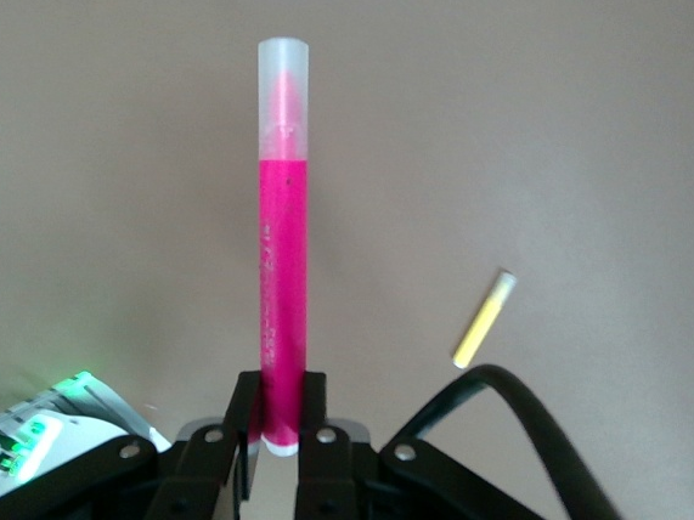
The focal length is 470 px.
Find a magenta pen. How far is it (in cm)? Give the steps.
Position in the image: (285, 265)
Endpoints: (283, 38), (283, 456)
Apparent span = 456 - 38 = 418 px
Physical span: about 12.5 cm
Depth = focal length * physical span / apparent span = 470 * 12.5 / 418 = 14.1 cm
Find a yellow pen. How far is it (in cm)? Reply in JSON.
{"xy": [484, 321], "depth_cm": 52.7}
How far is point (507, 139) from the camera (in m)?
0.438
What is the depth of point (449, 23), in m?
0.391
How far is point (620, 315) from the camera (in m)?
0.534
